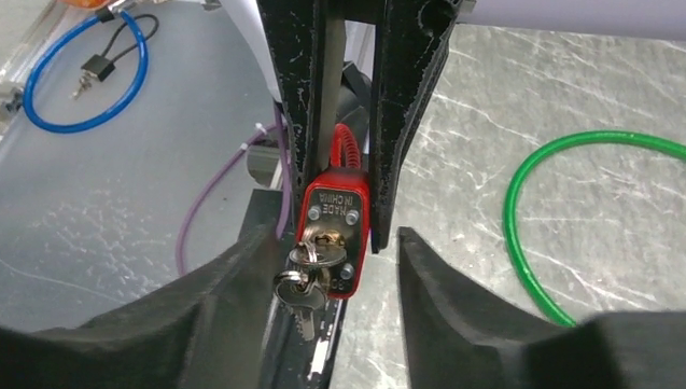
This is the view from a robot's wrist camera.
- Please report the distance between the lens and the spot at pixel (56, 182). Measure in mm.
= 587
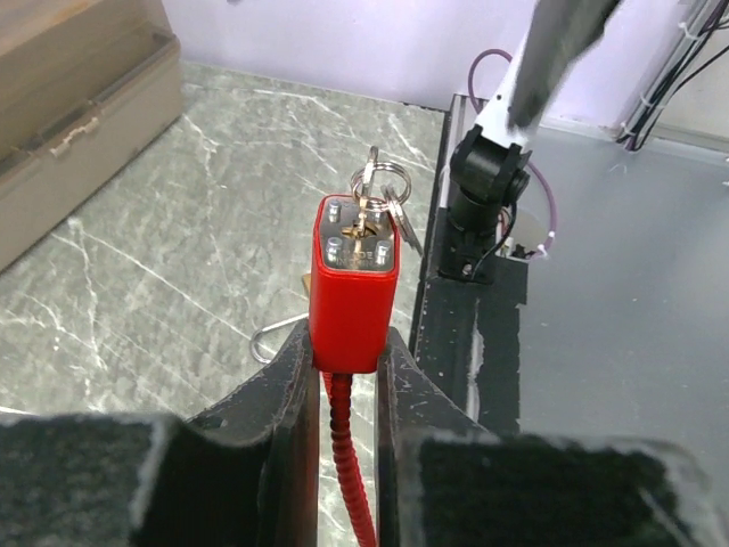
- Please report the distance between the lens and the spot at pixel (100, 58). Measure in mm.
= 574
